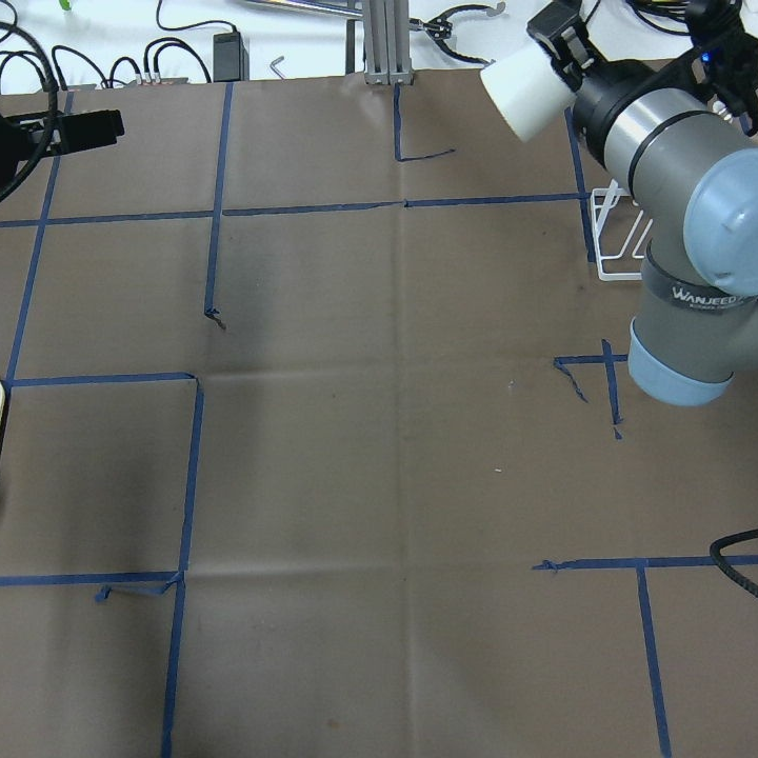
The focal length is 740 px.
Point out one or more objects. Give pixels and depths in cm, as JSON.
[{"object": "aluminium frame post", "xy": [385, 22], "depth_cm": 97.0}, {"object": "black power adapter", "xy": [231, 58], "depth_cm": 120.5}]
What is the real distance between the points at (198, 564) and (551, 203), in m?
0.630
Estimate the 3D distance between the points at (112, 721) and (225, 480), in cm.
26.6
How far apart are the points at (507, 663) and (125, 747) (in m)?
0.388
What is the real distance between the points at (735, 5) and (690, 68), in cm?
4.9
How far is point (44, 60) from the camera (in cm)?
119.4
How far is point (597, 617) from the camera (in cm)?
75.6
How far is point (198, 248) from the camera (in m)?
0.974
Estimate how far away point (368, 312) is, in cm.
91.5
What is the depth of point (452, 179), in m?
0.994
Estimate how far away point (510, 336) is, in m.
0.898
